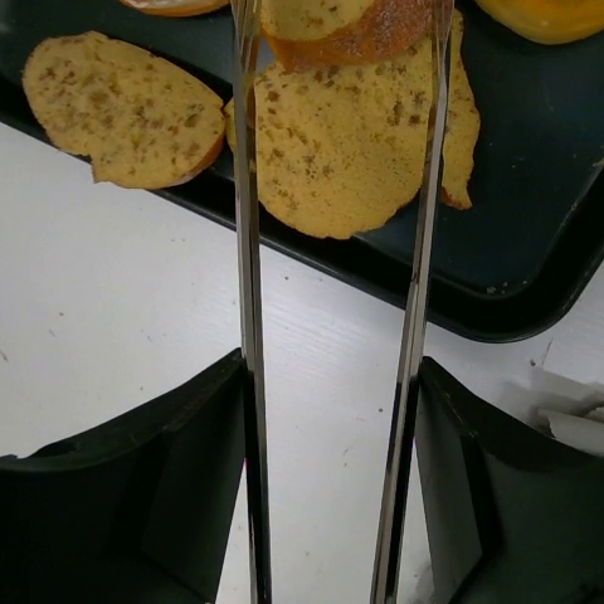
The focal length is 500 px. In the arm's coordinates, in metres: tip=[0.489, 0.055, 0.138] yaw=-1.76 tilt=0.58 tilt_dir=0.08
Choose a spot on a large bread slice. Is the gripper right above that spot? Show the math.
Large bread slice: at (334, 145)
Spot straight below the gripper: (374, 277)
Gap right in the picture ≈ -0.018 m
Gap up in the picture ≈ 0.062 m
Picture right, in the arm's axes = (cos(yaw), sin(yaw)) = (cos(-1.76), sin(-1.76)) = (-0.188, -0.982)
Picture up, in the arm's axes = (-sin(yaw), cos(yaw)) = (0.982, -0.188)
Move = gap right × picture right + gap up × picture up = -0.018 × (-0.188, -0.982) + 0.062 × (0.982, -0.188) = (0.064, 0.006) m
Target = tip + move = (0.489, 0.055) + (0.064, 0.006) = (0.553, 0.061) m
Distance to move = √(0.064² + 0.006²) = 0.064 m
Lined up (within 0.02 m)? 0.064 ≥ 0.02, so no
